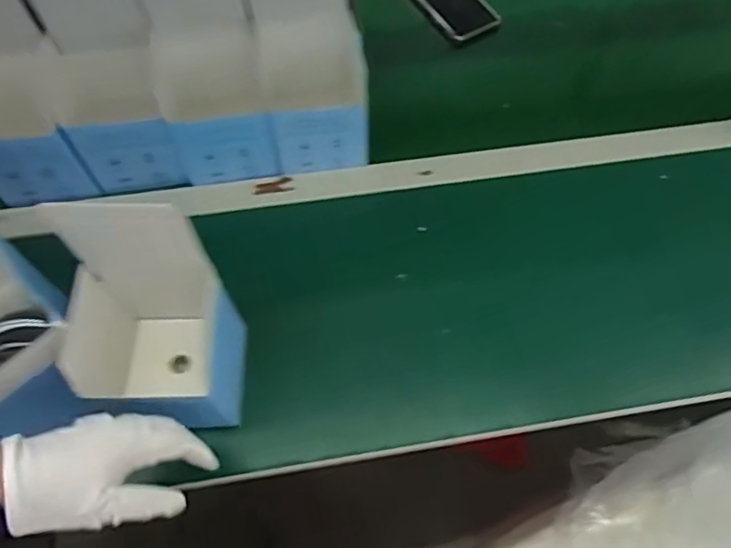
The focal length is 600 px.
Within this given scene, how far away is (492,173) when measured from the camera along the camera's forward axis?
2.408 ft

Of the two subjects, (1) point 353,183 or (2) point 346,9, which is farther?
(1) point 353,183

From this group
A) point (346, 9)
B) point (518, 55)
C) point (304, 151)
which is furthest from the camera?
point (518, 55)

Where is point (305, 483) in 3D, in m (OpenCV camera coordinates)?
(-0.096, 0.346, 1.010)

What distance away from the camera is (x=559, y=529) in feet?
2.423

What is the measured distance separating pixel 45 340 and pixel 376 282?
19.21 inches

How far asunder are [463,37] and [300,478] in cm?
73.8

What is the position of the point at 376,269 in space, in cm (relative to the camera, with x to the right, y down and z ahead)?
(1.8, -0.8, 88.3)

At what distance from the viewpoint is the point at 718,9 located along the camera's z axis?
87.4 cm

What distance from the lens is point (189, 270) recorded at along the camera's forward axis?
1.741 feet

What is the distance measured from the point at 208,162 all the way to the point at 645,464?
2.022ft

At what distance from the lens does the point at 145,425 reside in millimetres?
476

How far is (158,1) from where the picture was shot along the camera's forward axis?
602mm

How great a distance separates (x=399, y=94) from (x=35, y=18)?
504 mm

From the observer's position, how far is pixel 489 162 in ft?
2.401

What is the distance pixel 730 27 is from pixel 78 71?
94.0 cm

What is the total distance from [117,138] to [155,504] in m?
0.383

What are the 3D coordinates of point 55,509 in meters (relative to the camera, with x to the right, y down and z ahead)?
(-0.204, 0.155, 0.412)

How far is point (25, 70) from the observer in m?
0.658

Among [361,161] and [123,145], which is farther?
[361,161]

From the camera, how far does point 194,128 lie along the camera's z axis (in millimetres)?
636

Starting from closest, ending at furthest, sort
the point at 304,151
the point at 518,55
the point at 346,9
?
the point at 346,9
the point at 304,151
the point at 518,55
